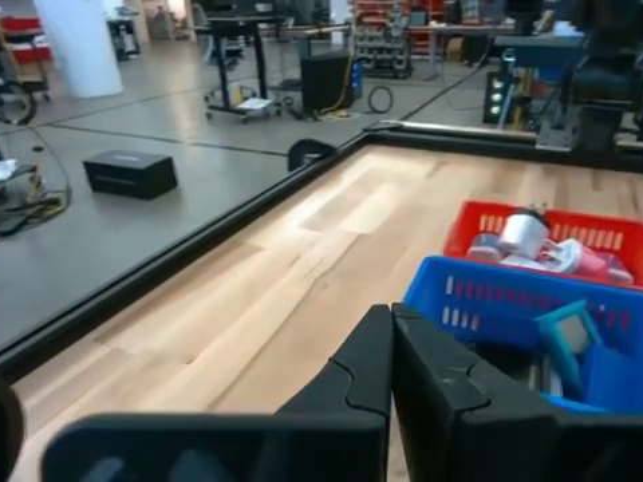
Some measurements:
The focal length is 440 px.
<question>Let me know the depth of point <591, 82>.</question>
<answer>About 56.9 centimeters</answer>
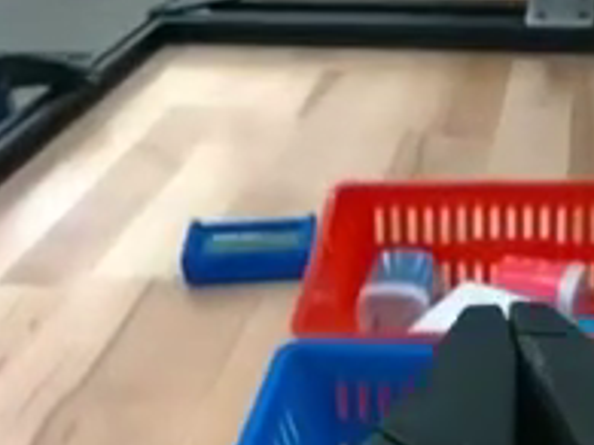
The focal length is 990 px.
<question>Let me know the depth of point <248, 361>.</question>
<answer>About 41.5 centimeters</answer>
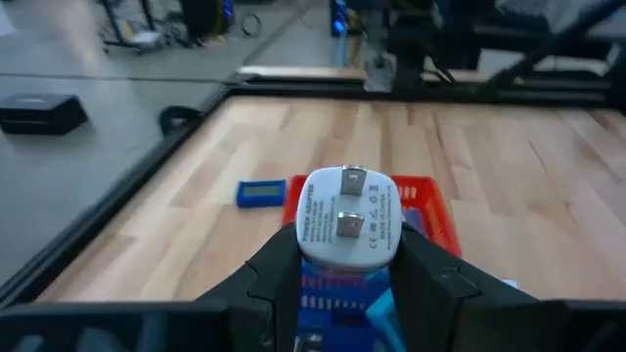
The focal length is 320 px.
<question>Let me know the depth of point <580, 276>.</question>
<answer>About 29.6 centimeters</answer>
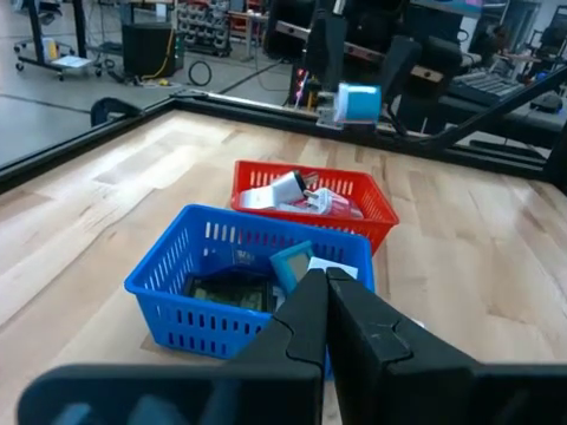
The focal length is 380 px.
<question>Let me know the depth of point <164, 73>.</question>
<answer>About 385.9 centimeters</answer>
